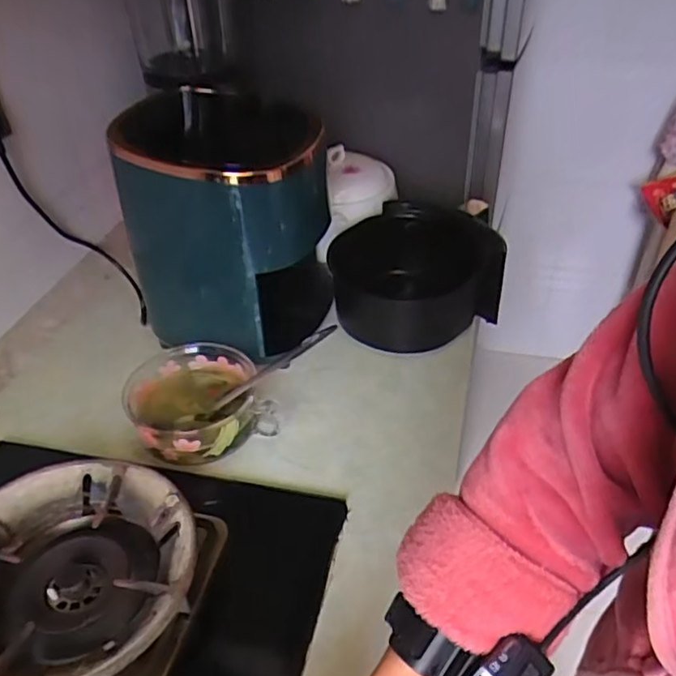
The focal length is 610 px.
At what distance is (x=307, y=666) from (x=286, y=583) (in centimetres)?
50.7

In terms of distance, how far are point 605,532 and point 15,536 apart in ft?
1.712

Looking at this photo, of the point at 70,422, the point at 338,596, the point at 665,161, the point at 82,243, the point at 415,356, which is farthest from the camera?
the point at 665,161

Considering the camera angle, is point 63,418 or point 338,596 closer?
point 338,596

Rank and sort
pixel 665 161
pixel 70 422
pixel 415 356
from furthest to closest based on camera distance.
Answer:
pixel 665 161 → pixel 415 356 → pixel 70 422

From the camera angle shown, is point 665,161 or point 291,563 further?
point 665,161

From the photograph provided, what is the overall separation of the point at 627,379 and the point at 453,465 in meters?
0.415

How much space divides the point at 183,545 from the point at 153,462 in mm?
158

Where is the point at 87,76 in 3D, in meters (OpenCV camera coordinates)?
(-0.332, -0.345, 0.849)

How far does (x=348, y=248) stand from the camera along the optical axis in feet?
2.955

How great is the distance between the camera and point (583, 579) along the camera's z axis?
353mm

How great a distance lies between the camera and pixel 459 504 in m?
0.375

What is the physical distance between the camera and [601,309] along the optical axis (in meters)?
2.028

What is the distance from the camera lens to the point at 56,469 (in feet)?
1.984

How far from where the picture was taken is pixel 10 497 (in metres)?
0.586

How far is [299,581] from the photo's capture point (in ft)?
3.291

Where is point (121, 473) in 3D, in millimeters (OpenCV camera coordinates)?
(-217, 137, 607)

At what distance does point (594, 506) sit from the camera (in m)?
0.330

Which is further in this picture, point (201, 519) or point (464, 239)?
point (464, 239)

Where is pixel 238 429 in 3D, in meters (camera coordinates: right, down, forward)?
(-0.110, 0.103, 0.673)

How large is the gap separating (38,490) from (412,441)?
15.89 inches

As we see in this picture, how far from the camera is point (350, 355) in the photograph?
0.822 m

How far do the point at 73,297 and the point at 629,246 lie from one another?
168.7cm
